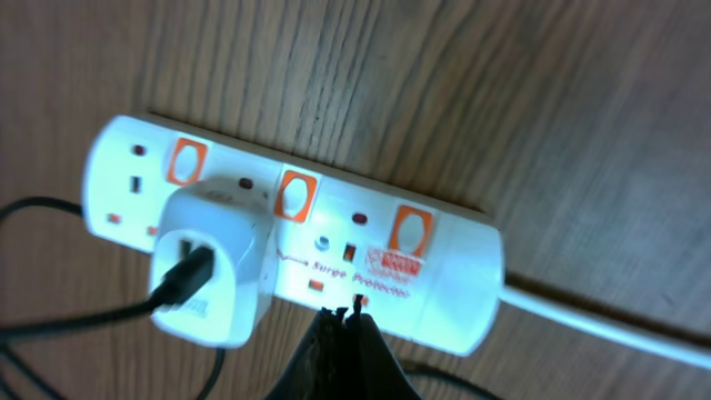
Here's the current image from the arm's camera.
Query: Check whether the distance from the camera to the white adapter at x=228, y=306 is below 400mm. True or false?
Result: true
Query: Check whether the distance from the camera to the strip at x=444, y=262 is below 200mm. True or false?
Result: true
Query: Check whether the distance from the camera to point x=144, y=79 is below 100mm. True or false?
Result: false
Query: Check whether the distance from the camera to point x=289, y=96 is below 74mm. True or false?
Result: false
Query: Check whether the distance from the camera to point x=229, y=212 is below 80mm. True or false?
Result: false
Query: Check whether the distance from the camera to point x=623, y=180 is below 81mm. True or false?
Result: false
